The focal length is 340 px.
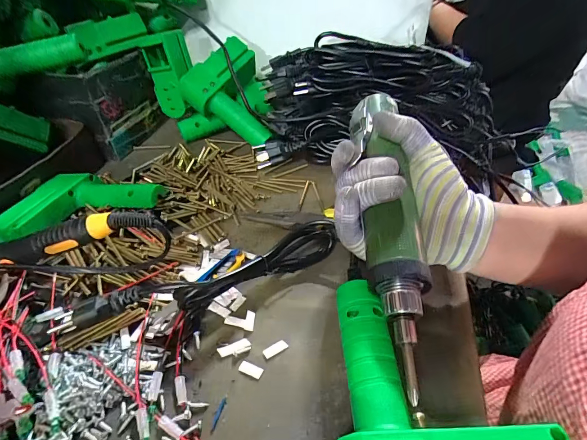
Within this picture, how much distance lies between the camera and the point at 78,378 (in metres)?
0.245

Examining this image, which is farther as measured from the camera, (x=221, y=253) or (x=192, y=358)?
(x=221, y=253)

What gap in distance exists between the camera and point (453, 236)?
248 millimetres

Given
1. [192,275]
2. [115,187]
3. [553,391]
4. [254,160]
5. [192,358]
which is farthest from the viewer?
[254,160]

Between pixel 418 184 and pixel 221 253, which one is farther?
pixel 221 253

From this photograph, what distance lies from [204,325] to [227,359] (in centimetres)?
3.8

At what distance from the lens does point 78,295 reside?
0.307 metres

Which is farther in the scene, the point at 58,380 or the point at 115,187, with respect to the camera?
the point at 115,187

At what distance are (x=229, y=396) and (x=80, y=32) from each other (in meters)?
0.536

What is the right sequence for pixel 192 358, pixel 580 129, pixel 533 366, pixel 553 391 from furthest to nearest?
pixel 580 129
pixel 192 358
pixel 533 366
pixel 553 391

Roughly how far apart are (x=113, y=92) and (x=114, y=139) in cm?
6.2

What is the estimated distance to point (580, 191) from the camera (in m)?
1.535

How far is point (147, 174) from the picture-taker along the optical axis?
433 millimetres

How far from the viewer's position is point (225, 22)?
1.687 ft

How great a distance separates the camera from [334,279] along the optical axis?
1.045 ft

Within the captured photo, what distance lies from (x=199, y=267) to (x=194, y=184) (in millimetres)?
138

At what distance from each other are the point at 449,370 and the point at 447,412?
0.033m

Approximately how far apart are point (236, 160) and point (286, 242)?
195mm

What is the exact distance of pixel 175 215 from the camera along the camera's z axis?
1.257 feet

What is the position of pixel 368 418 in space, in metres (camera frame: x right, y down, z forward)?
(0.042, 0.112, 0.191)

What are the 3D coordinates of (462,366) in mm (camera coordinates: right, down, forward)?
(128, 111, 256)

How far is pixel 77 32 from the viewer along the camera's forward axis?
19.19 inches

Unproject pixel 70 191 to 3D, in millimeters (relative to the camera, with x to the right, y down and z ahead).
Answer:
(-250, -32, 379)
